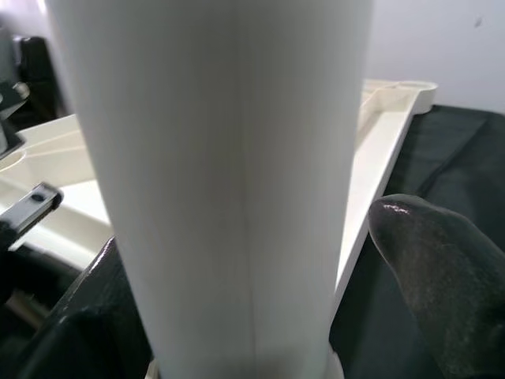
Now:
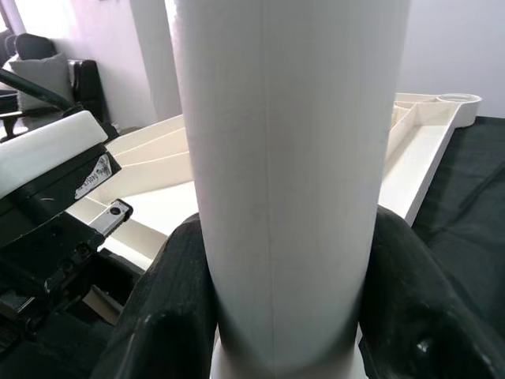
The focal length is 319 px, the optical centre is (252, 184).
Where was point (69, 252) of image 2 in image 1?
out of view
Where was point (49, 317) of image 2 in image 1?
out of view
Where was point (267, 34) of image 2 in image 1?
out of view
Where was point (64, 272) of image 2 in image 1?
out of view
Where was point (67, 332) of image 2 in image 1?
out of view
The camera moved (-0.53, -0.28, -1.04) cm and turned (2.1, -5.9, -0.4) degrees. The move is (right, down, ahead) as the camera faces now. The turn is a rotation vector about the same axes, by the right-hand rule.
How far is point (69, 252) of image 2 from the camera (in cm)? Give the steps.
In image 1: out of view, so can't triangulate
Estimated depth ~ 14.3 cm
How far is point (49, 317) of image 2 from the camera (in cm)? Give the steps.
In image 1: out of view, so can't triangulate
Estimated depth ~ 13.6 cm
